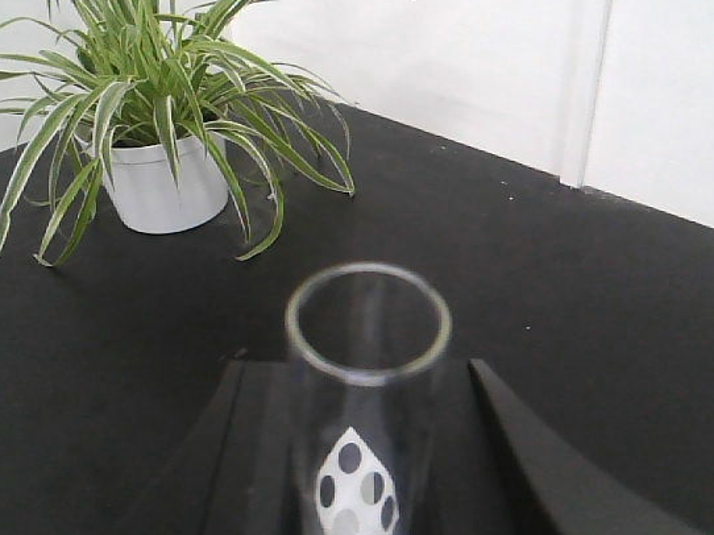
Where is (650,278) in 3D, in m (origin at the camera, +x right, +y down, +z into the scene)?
(0.305, 0.011, 0.687)

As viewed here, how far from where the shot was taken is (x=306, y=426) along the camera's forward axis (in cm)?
9.1

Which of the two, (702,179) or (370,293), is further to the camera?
(702,179)

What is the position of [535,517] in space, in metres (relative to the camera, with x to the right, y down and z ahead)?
(0.021, 0.029, 0.078)

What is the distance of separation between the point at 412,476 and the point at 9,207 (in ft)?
1.987

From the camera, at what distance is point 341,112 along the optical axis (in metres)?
1.063

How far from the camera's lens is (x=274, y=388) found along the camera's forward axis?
0.109 metres

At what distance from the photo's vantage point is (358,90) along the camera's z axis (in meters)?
1.053

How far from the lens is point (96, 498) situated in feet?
1.691

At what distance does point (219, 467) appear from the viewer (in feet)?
0.294

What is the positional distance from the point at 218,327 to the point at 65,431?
6.45 inches

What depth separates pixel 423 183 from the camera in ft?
2.845

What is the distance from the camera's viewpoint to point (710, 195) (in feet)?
2.407

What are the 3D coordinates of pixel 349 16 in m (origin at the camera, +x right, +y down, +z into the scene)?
(-0.011, -0.388, 0.989)

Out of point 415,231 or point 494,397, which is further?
point 415,231

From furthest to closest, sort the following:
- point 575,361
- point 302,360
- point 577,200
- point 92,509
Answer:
point 577,200 → point 575,361 → point 92,509 → point 302,360

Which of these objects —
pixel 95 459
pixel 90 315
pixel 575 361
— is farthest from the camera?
pixel 90 315

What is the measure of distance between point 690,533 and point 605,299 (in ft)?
2.071

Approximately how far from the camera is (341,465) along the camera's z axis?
9.2 cm

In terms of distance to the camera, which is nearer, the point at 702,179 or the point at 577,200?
the point at 702,179

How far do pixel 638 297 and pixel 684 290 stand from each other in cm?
4.9

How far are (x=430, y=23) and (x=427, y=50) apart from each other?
0.128ft

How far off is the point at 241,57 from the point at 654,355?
1.554ft
